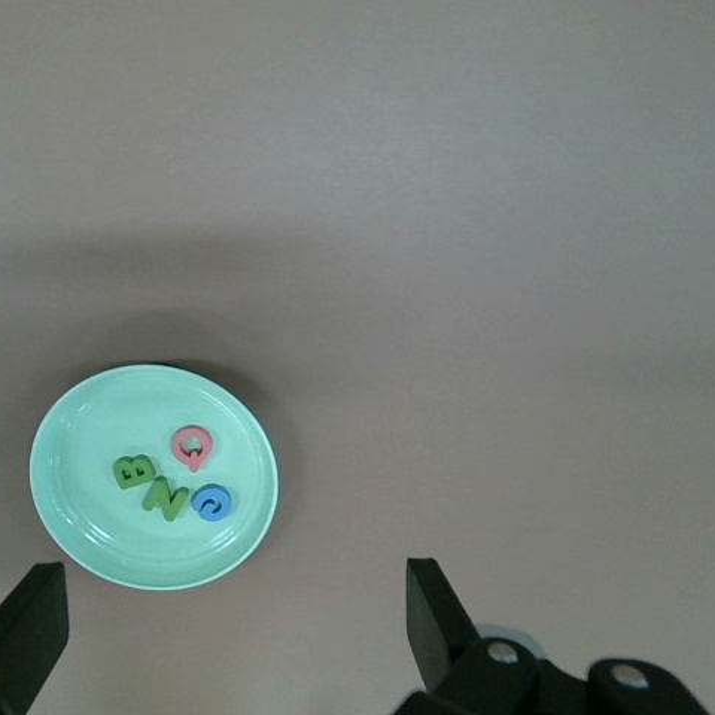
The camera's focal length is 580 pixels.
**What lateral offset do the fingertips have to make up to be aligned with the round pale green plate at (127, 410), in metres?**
It's 0.105 m to the left.

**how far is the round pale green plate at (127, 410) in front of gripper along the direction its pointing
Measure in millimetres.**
About 302 mm, forward only.

